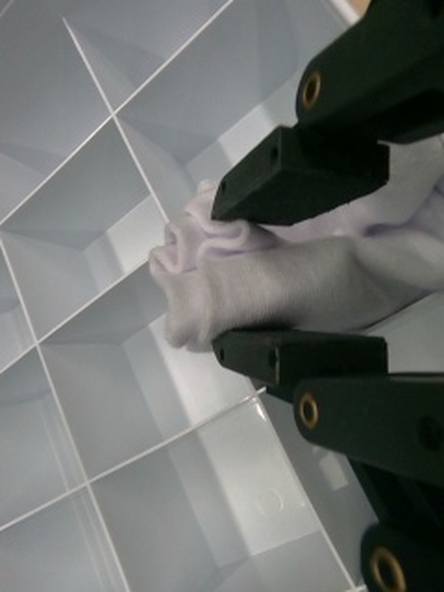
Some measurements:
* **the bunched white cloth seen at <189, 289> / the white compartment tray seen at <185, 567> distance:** 7.7 in
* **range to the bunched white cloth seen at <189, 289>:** 4.3 in
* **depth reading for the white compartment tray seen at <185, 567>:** 8.8 in
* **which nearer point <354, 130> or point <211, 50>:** point <354, 130>
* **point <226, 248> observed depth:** 4.3 in
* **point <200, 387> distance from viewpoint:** 10.5 in
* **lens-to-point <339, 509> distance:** 6.8 in
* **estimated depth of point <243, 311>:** 3.9 in
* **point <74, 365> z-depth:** 9.9 in
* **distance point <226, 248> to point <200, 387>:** 6.8 in
